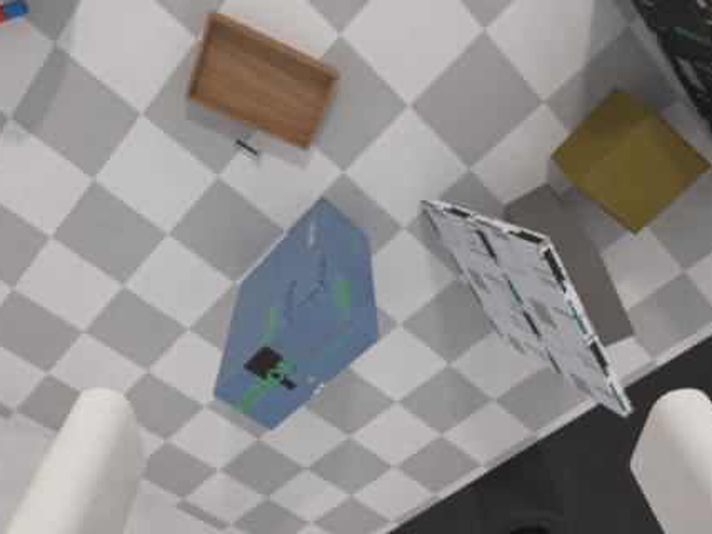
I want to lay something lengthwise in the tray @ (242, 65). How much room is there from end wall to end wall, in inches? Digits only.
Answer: 2.9
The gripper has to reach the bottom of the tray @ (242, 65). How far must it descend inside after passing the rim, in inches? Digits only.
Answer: 0.3
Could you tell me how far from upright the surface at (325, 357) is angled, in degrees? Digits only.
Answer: 90
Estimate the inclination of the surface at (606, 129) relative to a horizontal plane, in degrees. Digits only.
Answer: 90
